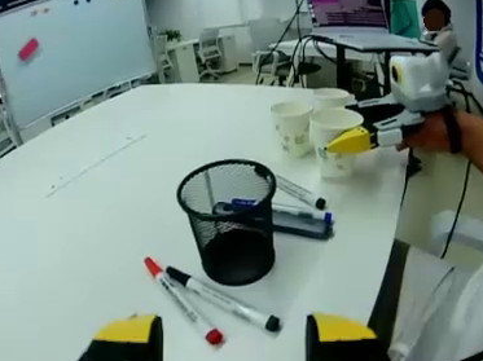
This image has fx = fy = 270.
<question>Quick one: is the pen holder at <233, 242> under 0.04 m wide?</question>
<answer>No.</answer>
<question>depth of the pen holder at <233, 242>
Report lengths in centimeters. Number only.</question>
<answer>23.2</answer>
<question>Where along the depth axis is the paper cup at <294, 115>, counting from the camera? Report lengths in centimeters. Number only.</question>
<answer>40.6</answer>
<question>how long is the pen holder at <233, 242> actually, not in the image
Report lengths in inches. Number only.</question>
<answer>4.9</answer>
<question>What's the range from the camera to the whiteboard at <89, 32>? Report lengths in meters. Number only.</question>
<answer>1.119</answer>
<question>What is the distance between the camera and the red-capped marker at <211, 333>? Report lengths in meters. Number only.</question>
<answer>0.213</answer>
